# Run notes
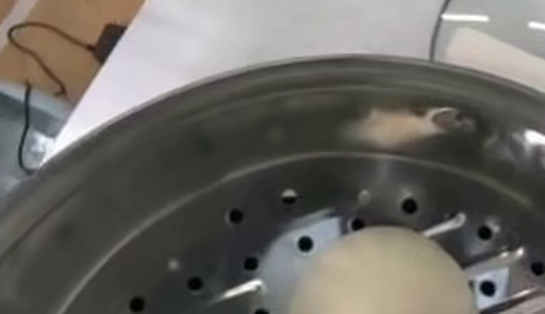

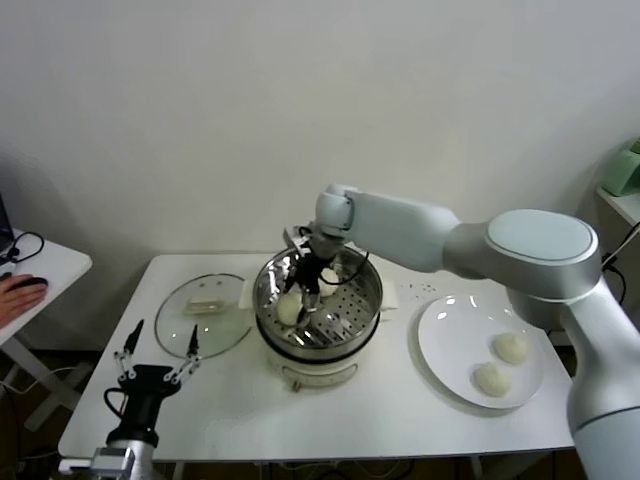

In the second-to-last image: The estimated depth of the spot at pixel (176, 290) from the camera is 9.6 inches.
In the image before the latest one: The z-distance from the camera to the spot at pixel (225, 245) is 9.8 inches.
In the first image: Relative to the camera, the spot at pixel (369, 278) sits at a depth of 7.9 inches.
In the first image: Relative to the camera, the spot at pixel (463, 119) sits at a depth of 8.3 inches.
